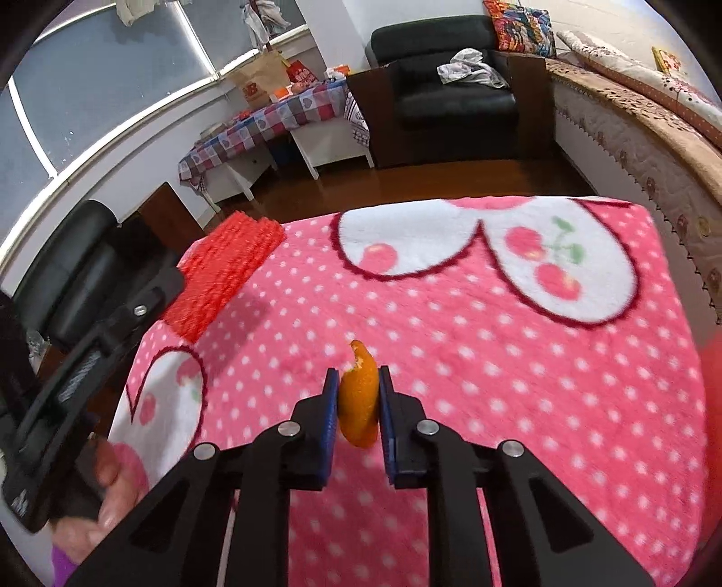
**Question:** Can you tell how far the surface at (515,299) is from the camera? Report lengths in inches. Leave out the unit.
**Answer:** 6.0

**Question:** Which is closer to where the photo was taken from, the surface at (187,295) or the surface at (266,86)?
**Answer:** surface at (187,295)

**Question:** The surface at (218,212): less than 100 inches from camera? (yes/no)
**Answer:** yes

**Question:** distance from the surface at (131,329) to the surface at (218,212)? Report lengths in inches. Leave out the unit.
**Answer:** 82.3

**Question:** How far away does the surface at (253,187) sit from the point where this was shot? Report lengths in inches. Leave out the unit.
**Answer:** 72.7

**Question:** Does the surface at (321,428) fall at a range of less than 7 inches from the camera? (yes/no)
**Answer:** yes

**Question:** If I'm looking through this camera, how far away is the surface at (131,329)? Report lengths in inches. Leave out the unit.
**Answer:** 4.0

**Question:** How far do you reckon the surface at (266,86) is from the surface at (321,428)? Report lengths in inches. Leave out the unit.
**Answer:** 74.6

